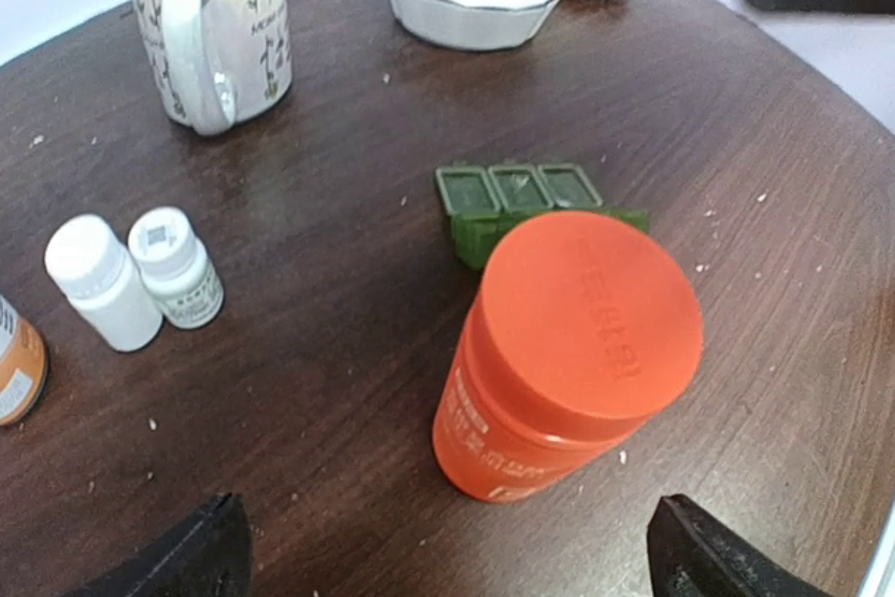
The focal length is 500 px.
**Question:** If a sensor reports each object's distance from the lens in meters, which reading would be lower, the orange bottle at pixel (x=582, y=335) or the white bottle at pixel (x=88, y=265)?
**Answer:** the orange bottle

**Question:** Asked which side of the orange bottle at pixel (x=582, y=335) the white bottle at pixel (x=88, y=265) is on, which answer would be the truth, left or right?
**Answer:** left

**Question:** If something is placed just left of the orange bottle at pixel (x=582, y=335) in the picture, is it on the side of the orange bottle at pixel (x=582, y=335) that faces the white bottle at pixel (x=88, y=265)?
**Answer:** yes

